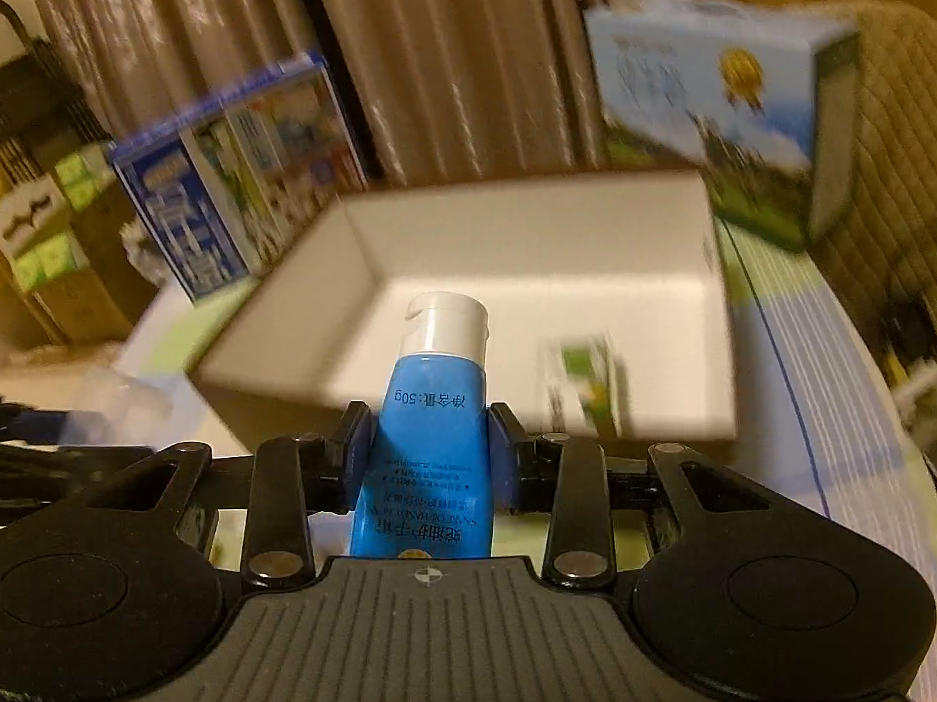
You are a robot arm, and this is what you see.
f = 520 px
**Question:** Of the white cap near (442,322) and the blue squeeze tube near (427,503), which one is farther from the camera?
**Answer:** white cap

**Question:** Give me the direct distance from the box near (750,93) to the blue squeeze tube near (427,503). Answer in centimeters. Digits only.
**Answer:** 42.6

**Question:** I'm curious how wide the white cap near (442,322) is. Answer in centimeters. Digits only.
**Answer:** 2.5

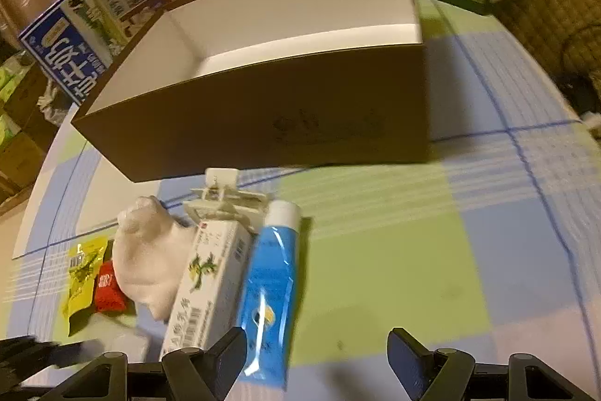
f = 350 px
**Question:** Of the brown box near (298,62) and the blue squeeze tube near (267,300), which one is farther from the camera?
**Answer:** blue squeeze tube

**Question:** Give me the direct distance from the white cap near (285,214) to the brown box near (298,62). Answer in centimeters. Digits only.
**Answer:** 11.5

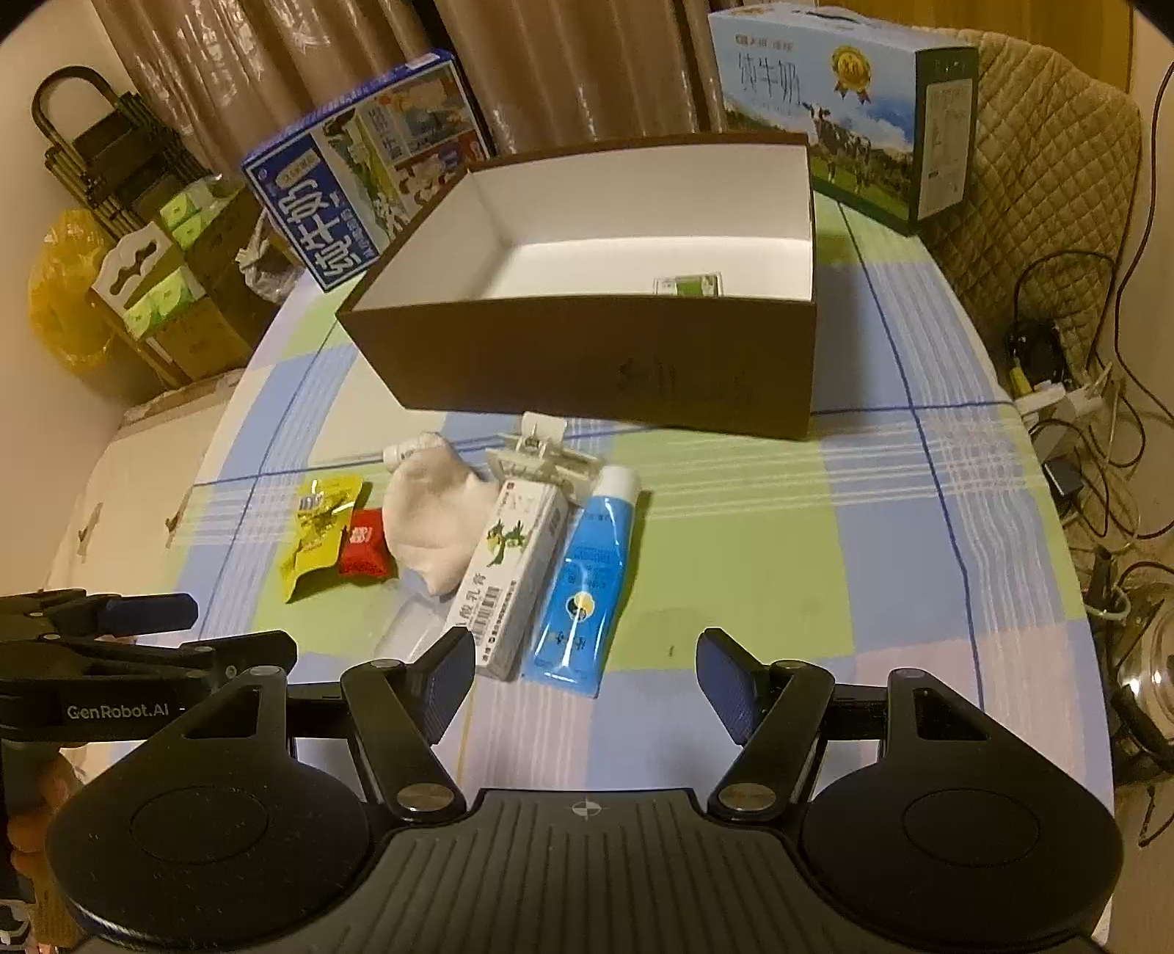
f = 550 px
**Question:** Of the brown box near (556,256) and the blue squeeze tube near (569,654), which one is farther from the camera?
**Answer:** brown box

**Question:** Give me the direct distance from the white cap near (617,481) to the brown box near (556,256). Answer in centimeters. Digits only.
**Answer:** 31.7

